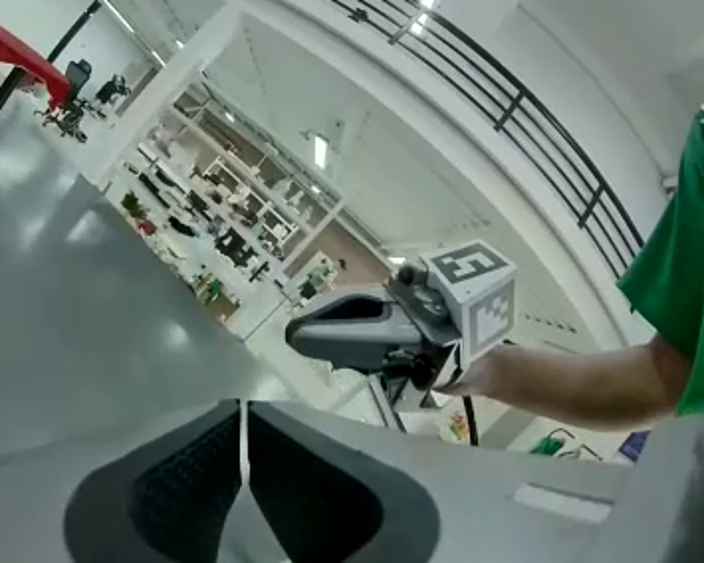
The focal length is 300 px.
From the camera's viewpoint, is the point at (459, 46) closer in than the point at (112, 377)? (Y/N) N
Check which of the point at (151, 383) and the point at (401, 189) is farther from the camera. point at (401, 189)
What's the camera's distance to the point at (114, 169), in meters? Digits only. 2.19
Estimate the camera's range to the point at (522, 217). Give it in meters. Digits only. 2.64
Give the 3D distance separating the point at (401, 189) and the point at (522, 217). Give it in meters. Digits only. 2.09
